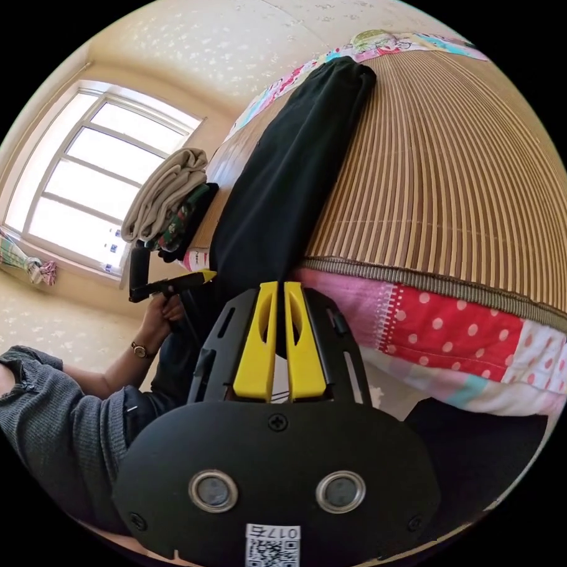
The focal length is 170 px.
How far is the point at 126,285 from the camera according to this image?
1512mm

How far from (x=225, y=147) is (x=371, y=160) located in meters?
1.306

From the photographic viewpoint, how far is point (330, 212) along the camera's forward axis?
0.727 feet

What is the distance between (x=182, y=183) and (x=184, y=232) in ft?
0.686

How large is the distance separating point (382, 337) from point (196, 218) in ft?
2.578

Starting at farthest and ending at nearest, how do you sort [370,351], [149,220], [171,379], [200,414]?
[149,220] → [171,379] → [370,351] → [200,414]

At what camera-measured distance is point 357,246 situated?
0.180 metres

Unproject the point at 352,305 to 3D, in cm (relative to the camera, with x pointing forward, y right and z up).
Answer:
(18.4, 7.6, -2.4)

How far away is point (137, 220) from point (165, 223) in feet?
0.403

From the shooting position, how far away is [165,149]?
59.31 inches

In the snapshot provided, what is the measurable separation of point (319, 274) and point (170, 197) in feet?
2.301

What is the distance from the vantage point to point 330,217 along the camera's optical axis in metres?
0.220

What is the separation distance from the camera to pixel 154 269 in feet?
5.638

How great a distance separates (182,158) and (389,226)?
766mm

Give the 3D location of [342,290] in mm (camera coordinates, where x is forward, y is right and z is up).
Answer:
(190, 66, -8)

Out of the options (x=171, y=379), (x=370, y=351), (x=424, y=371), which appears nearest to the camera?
(x=424, y=371)

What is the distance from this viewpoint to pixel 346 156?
0.755 ft

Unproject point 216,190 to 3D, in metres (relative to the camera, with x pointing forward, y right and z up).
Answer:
(0.679, -0.291, 0.410)

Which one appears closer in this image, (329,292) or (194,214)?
(329,292)

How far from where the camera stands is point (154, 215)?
55.5 cm

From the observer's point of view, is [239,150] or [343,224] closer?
[343,224]

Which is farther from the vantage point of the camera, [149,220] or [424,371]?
[149,220]

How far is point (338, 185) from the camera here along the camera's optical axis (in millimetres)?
225
